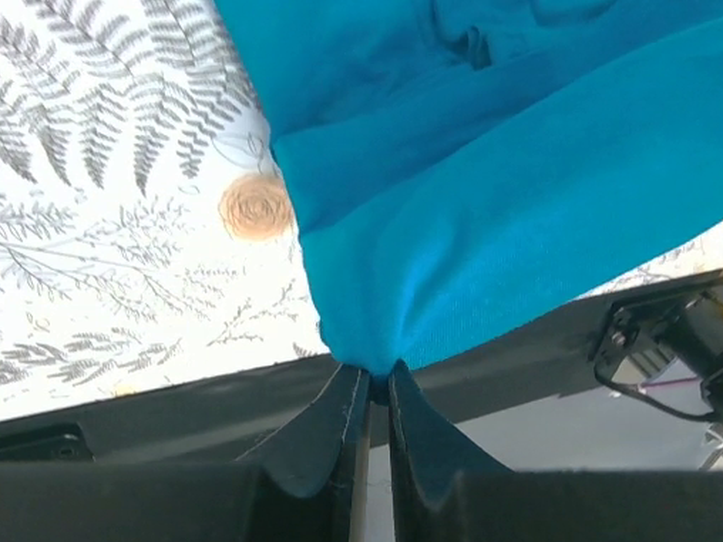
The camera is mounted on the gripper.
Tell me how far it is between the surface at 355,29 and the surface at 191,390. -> ~22.8 cm
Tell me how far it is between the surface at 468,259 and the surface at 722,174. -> ~7.0 cm
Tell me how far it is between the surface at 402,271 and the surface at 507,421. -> ~42.6 cm
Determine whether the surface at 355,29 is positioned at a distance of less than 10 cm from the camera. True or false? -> False
